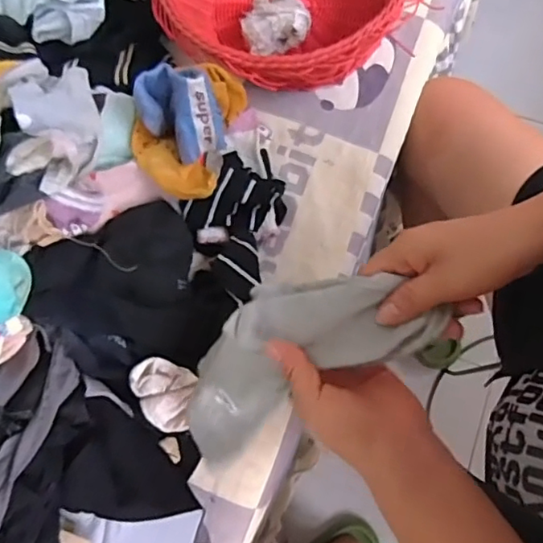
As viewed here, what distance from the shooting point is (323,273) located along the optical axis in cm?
59.4

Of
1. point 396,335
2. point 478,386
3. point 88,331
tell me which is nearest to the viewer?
point 396,335

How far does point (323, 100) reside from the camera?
0.624 metres

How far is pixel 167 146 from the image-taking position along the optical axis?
537mm

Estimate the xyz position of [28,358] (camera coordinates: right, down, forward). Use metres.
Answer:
(-0.200, 0.070, 0.498)

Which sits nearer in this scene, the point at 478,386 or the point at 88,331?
the point at 88,331

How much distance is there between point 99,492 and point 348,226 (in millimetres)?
339

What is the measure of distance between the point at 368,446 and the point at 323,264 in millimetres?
259

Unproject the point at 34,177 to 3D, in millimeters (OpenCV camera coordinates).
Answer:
(-195, -80, 482)

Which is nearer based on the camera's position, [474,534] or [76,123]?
[474,534]

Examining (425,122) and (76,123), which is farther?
(425,122)

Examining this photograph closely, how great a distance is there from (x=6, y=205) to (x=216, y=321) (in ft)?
0.658

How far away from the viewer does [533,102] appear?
1.245m

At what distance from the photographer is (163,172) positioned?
52.7cm

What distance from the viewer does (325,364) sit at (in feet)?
1.298

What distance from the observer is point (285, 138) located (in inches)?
24.53

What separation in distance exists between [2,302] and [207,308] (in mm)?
166

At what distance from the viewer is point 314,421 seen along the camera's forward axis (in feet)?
1.237

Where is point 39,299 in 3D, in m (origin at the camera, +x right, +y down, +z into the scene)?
(-0.195, 0.022, 0.502)

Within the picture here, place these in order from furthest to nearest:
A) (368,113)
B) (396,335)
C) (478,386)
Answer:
(478,386) > (368,113) > (396,335)

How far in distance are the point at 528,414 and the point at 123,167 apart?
1.328ft

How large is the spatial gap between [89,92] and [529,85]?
107.3 centimetres

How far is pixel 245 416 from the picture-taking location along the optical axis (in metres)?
0.446
